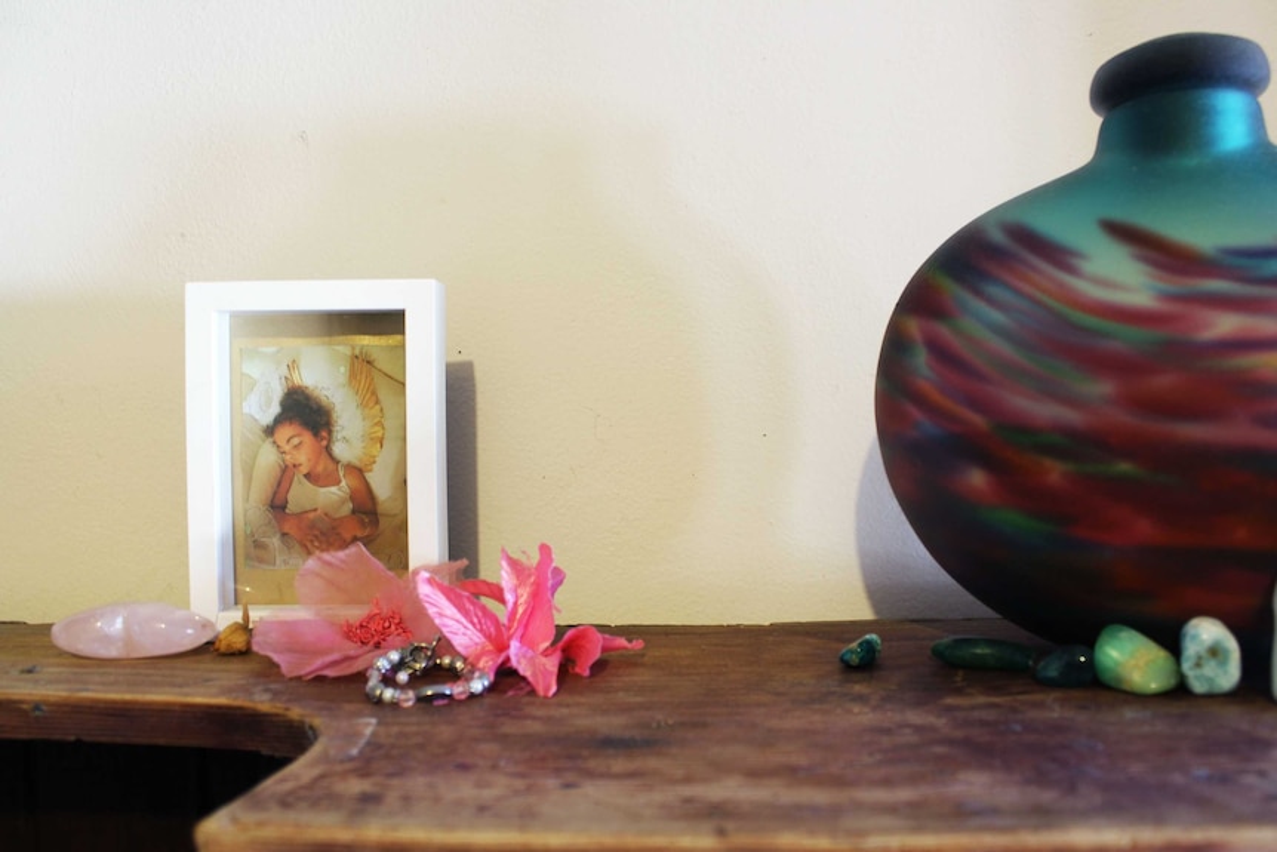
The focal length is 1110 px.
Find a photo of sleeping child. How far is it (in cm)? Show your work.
Position in the image: (319, 458)
Endpoints: (289, 600), (342, 340)
Size in pixels = √((342 - 289)² + (600 - 340)²) = 265 px
True size ≈ 14.3 cm
Depth = focal length × true size / size in pixels = 1110 × 14.3 / 265 = 59.9 cm
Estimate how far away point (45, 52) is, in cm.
67.4
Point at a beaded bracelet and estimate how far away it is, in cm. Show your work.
Position in the image: (418, 666)
Endpoints: (368, 676), (491, 677)
Size in pixels = √((491 - 368)² + (677 - 676)²) = 123 px
True size ≈ 5.5 cm
Depth = focal length × true size / size in pixels = 1110 × 5.5 / 123 = 49.6 cm
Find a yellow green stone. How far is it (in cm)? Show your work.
Position in the image: (1134, 661)
Endpoints: (1095, 642), (1178, 683)
Size in pixels = √((1178 - 1095)² + (683 - 642)²) = 93 px
True size ≈ 3.9 cm
Depth = focal length × true size / size in pixels = 1110 × 3.9 / 93 = 46.5 cm
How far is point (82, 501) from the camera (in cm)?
67.1
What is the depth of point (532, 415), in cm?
65.6
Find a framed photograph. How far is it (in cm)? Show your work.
Position in the image: (311, 433)
Endpoints: (255, 611), (356, 282)
Size in pixels = √((356 - 255)² + (611 - 282)²) = 344 px
True size ≈ 18.4 cm
Depth = focal length × true size / size in pixels = 1110 × 18.4 / 344 = 59.4 cm
